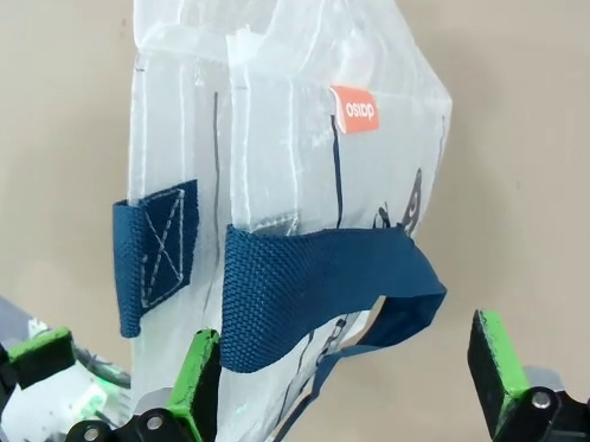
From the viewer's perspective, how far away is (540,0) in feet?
0.982

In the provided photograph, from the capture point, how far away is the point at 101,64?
0.441 meters

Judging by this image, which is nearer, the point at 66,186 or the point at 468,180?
the point at 468,180

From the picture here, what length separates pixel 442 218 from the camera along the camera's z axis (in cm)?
37.1

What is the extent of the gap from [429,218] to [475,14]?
18.7cm

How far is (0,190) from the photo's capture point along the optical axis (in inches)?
21.25

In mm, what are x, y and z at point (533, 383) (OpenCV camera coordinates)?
(63, 42, 96)

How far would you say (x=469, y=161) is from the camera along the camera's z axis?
1.157 ft

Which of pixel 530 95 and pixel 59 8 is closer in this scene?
pixel 530 95

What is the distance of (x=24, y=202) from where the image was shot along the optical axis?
52.6 cm

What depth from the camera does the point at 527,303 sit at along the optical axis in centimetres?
36.2

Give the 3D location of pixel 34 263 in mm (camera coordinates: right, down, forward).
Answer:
(-376, 59, 546)

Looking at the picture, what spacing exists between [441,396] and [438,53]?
33.4cm

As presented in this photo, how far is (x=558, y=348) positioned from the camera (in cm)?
35.9

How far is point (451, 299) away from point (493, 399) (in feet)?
0.969

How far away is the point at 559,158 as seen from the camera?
32.6 centimetres

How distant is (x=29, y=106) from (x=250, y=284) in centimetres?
54.0

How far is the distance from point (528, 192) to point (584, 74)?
120 millimetres

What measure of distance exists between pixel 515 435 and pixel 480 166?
0.311 m

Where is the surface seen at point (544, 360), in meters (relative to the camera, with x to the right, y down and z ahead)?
(0.249, 0.138, 0.366)
